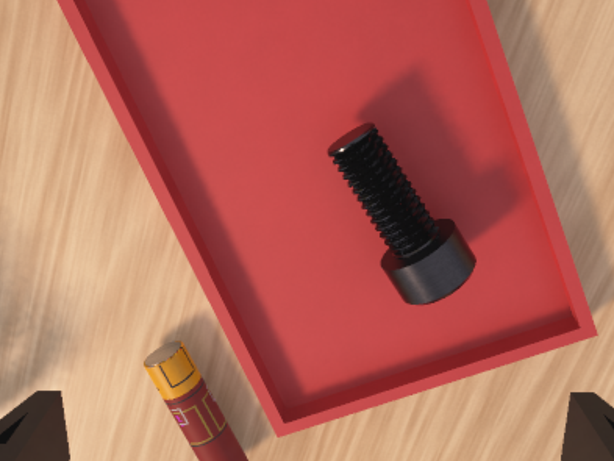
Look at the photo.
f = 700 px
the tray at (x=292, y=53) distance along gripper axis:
0.118 m.
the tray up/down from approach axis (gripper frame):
0.037 m up.
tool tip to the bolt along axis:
0.096 m.
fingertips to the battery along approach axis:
0.107 m.
